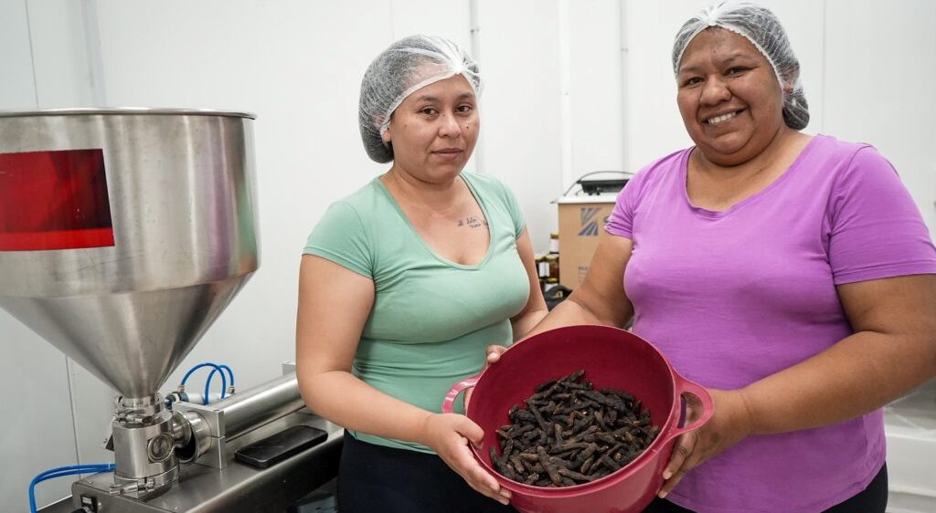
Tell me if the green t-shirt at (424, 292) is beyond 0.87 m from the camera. yes
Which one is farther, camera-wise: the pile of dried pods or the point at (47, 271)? the pile of dried pods
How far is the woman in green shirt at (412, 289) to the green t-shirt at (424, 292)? 0.02 m
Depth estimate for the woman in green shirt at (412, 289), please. 1.35 m
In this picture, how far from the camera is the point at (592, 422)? 1.26 m
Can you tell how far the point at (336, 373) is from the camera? 1.31 m
